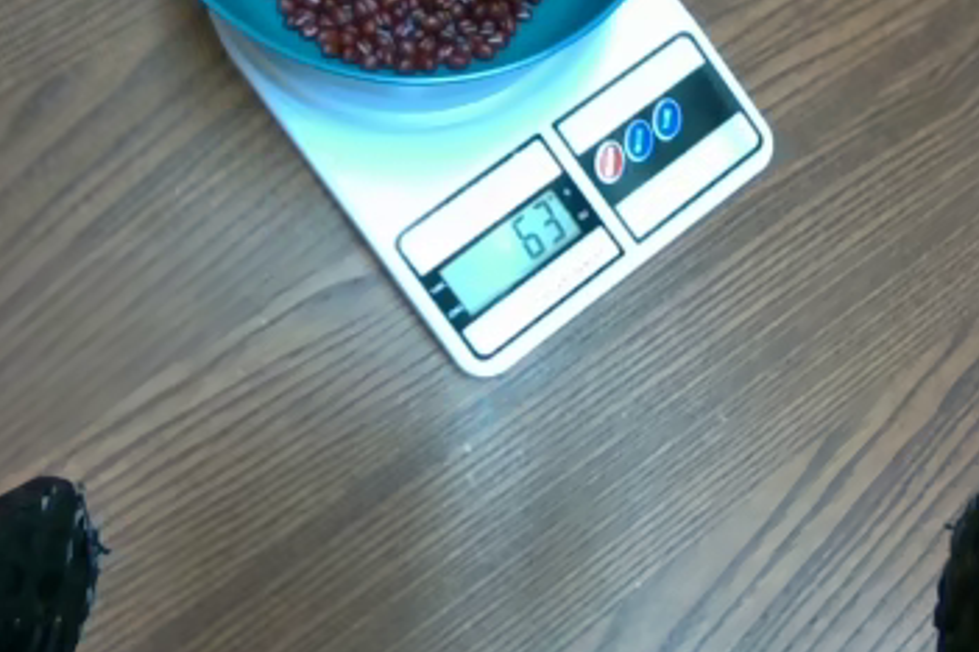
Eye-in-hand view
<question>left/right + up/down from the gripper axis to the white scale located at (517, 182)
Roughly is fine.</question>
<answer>Left 0.01 m / down 0.06 m.</answer>
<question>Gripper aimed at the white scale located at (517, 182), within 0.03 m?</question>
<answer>No.</answer>
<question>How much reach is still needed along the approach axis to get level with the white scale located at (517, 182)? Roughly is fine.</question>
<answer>0.23 m.</answer>
